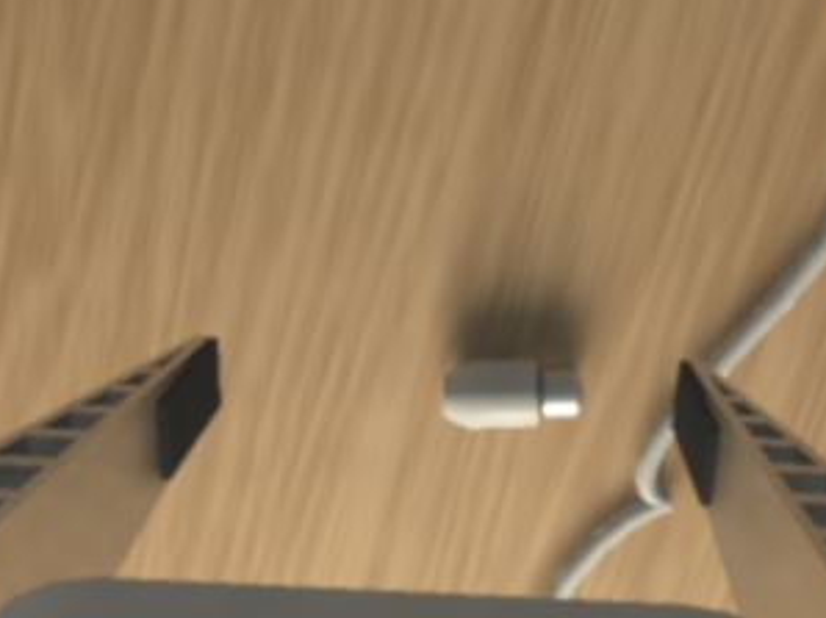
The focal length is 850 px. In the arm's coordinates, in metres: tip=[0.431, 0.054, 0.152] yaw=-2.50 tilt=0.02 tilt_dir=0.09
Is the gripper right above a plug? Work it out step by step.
Plug: pixel (511, 392)
Going straight down, the gripper lands at: (474, 247)
Gap right in the image ≈ 0.014 m
Gap up in the image ≈ -0.038 m
Image right, in the arm's axes = (cos(yaw), sin(yaw)) = (cos(-2.50), sin(-2.50)) = (-0.801, -0.598)
Image up, in the arm's axes = (-sin(yaw), cos(yaw)) = (0.598, -0.801)
Move = gap right × image right + gap up × image up = 0.014 × (-0.801, -0.598) + (-0.038) × (0.598, -0.801) = (-0.034, 0.022) m
Target = tip + move = (0.431, 0.054) + (-0.034, 0.022) = (0.397, 0.076) m
Distance to move = √((-0.034)² + 0.022²) = 0.040 m
Lined up (within 0.02 m)? 0.040 ≥ 0.02, so no
